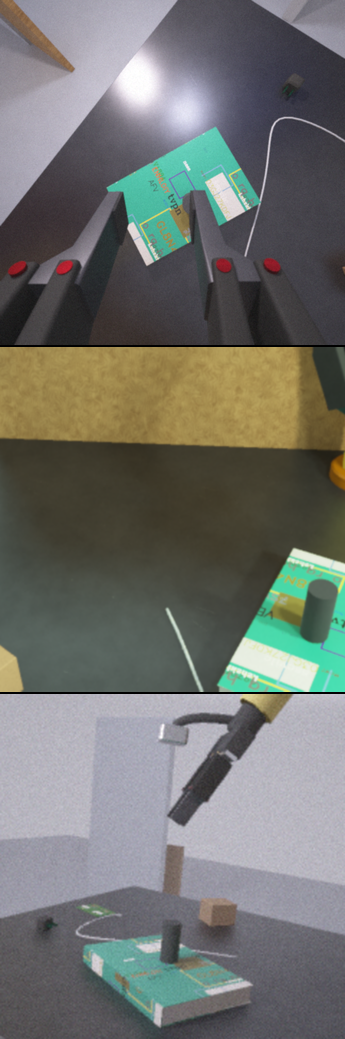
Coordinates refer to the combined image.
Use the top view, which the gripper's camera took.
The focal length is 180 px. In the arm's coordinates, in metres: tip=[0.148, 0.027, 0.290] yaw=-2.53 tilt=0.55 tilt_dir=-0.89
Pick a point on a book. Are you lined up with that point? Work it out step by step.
Book: at (169, 187)
Where the gripper would land: (174, 192)
Offset right in the image: about -0.009 m
Offset up in the image: about 0.011 m
Image right, in the arm's axes = (cos(yaw), sin(yaw)) = (cos(-2.53), sin(-2.53)) = (-0.819, -0.574)
Image up, in the arm's axes = (-sin(yaw), cos(yaw)) = (0.574, -0.819)
Move = offset right * image right + offset up * image up = -0.009 * (-0.819, -0.574) + 0.011 * (0.574, -0.819) = (0.014, -0.004) m
Goal = tip + move = (0.148, 0.027) + (0.014, -0.004) = (0.162, 0.023) m
Distance to move = sqrt(0.014^2 + (-0.004)^2) = 0.015 m
Lined up (within 0.02 m)? 0.015 < 0.02, so yes
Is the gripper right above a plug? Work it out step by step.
Plug: at (293, 84)
Where the gripper would land: (174, 192)
Offset right in the image: about 0.228 m
Offset up in the image: about 0.201 m
Image right, in the arm's axes = (cos(yaw), sin(yaw)) = (cos(-2.53), sin(-2.53)) = (-0.819, -0.574)
Image up, in the arm's axes = (-sin(yaw), cos(yaw)) = (0.574, -0.819)
Move = offset right * image right + offset up * image up = 0.228 * (-0.819, -0.574) + 0.201 * (0.574, -0.819) = (-0.071, -0.295) m
Goal = tip + move = (0.148, 0.027) + (-0.071, -0.295) = (0.077, -0.268) m
Distance to move = sqrt((-0.071)^2 + (-0.295)^2) = 0.303 m
Lined up (within 0.02 m)? 0.303 >= 0.02, so no
